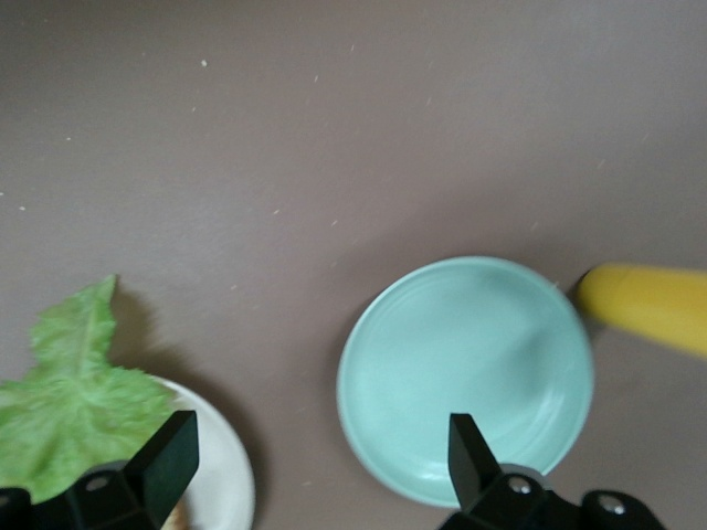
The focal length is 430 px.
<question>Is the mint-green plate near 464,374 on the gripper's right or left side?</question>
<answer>right</answer>
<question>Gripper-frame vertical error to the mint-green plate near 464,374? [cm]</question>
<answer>Move the gripper 5.1 centimetres down.</answer>
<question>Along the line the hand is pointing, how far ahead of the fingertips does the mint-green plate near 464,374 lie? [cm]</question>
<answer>The mint-green plate near 464,374 is 18.2 centimetres ahead.</answer>
